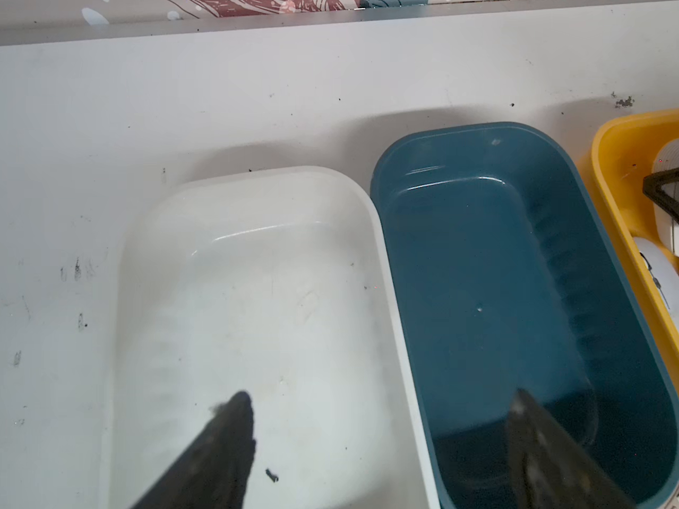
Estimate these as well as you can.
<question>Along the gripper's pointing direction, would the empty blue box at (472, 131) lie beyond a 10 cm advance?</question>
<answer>Yes.</answer>
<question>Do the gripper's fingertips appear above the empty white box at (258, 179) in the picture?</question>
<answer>No.</answer>
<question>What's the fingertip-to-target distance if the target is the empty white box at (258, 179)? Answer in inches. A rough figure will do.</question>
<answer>7</answer>
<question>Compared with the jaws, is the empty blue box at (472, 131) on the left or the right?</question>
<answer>right</answer>
